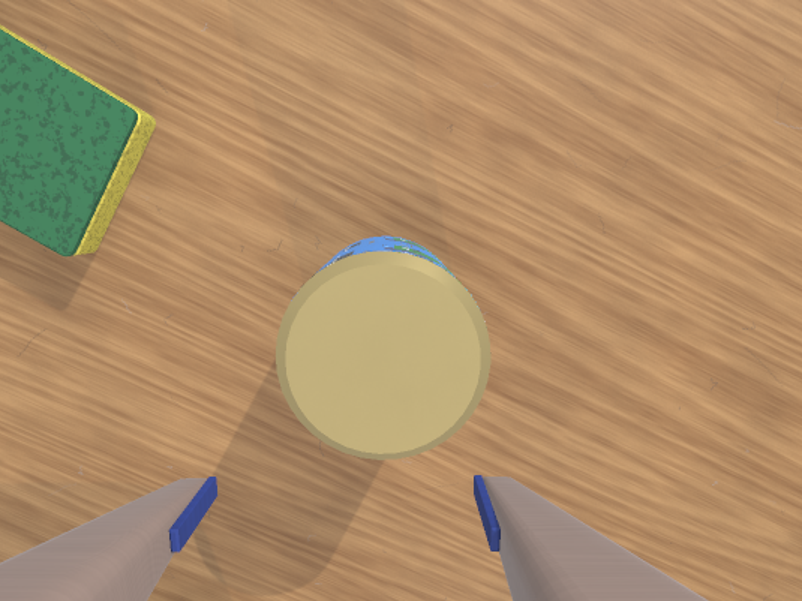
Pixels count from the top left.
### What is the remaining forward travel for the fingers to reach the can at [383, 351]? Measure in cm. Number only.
9.2

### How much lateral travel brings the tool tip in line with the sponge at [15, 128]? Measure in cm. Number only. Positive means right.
-15.6

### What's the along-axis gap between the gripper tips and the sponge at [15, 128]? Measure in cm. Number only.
16.9

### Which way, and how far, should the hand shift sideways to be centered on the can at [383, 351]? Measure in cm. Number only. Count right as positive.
0.6

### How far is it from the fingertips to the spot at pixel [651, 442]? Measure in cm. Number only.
26.2

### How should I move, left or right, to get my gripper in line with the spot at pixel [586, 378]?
right

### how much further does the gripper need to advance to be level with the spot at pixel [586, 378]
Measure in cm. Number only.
20.4

